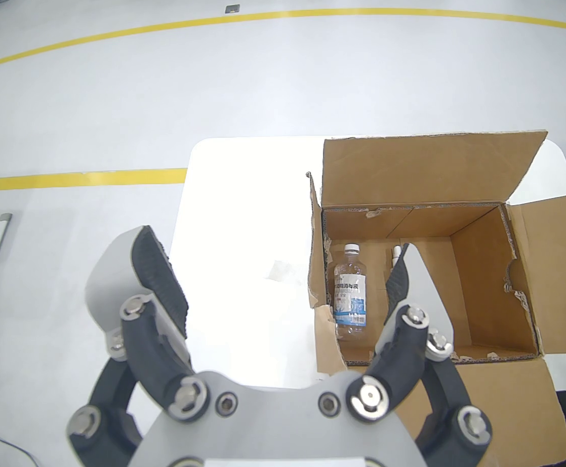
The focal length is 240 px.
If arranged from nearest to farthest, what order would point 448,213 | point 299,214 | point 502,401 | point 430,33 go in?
point 502,401 → point 448,213 → point 299,214 → point 430,33

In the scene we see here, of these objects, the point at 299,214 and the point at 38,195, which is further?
the point at 38,195

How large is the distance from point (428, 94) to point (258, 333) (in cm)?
168.6

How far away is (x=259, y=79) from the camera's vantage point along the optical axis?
1.559m

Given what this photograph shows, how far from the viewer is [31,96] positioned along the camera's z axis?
1.719m

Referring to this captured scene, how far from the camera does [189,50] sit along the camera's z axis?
1714 mm

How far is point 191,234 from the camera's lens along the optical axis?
57.4 centimetres

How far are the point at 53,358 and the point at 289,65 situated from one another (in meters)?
2.140

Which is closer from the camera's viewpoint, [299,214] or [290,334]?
[290,334]

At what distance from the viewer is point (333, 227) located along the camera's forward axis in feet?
1.530

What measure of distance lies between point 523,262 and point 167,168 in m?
1.529

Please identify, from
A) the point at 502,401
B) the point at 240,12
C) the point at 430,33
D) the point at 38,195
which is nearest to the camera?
the point at 502,401

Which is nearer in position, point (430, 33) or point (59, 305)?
point (59, 305)

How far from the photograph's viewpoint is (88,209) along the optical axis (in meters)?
1.341

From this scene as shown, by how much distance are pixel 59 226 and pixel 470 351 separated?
73.30 inches

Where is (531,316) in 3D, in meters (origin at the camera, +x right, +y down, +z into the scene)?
(0.357, 0.119, 0.322)

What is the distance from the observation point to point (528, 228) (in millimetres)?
354

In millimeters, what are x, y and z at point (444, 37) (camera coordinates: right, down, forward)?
(1132, -1374, 1580)

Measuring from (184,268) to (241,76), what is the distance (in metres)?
1.534

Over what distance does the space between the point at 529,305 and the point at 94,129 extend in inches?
85.14

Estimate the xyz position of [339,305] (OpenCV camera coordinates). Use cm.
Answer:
(10.4, 13.1, 43.9)

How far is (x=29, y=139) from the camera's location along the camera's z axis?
1562 millimetres

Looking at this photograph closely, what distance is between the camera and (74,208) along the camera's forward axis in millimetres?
1349
